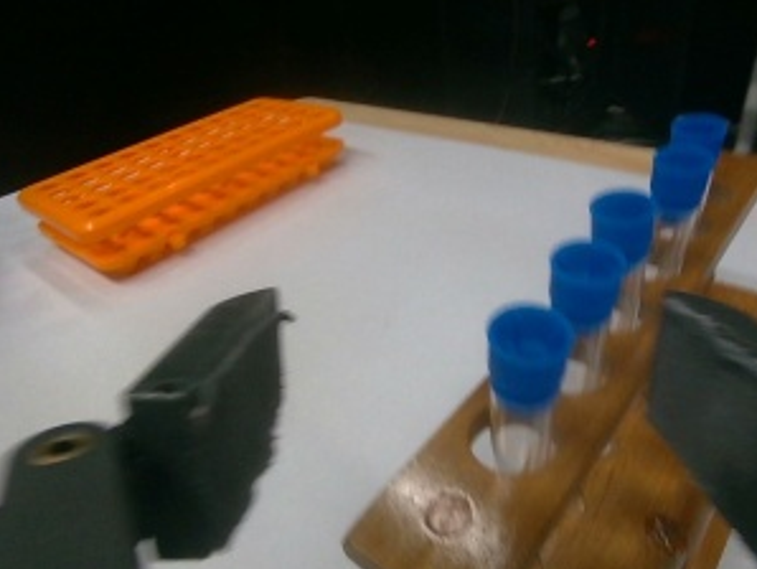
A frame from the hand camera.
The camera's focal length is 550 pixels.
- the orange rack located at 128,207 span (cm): 23.2
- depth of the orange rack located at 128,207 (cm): 37.5
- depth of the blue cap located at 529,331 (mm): 103
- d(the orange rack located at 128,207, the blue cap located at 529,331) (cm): 35.3
